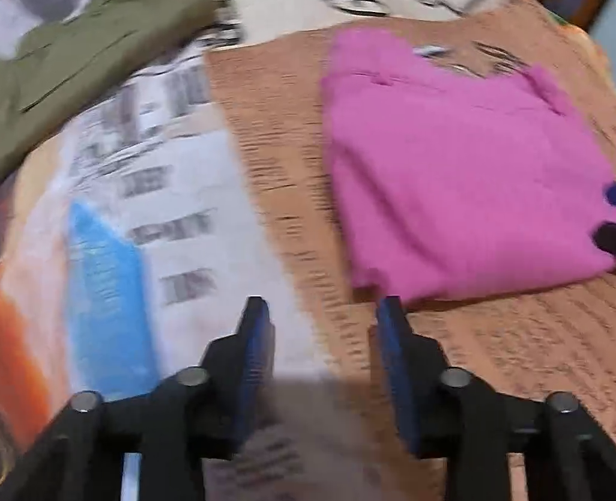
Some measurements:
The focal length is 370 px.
Is the spot at pixel [38, 202] less than 0.4 m away from where the picture was taken?
yes
Is the camera more than 0.046 m away from the spot at pixel [237, 480]?
yes
From the camera's point of view, is the spot at pixel [20, 142] or the spot at pixel [78, 322] farther away?
I'd go with the spot at pixel [20, 142].
Which one is closer to the lens, the spot at pixel [484, 306] or the spot at pixel [191, 71], in this image?
The spot at pixel [484, 306] is in front.
What's the straight distance from the spot at pixel [20, 142] over to the spot at pixel [484, 306]? A rough figure will do.
Around 0.35 m.
Give me the range from the camera to the spot at pixel [424, 136]. A rough figure will do.
The spot at pixel [424, 136] sits about 0.16 m away.
